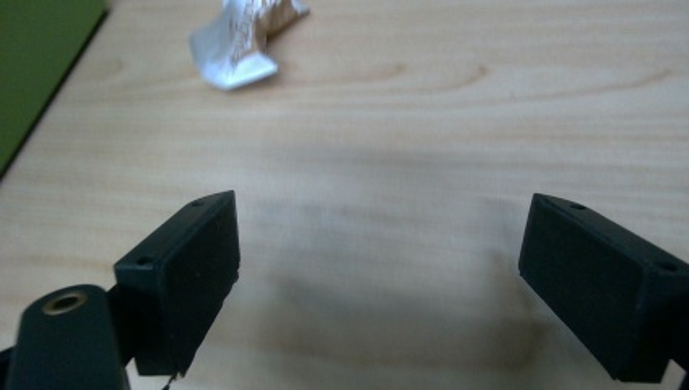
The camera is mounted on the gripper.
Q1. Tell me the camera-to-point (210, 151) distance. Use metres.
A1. 0.140m

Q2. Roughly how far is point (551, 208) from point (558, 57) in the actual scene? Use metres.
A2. 0.094m

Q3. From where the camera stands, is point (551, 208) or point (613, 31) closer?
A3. Point (551, 208)

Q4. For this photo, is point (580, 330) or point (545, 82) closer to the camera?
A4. Point (580, 330)

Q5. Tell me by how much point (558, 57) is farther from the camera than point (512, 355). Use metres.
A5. 0.044m

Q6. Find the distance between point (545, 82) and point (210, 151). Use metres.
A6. 0.134m

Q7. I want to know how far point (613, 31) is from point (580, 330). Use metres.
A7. 0.133m

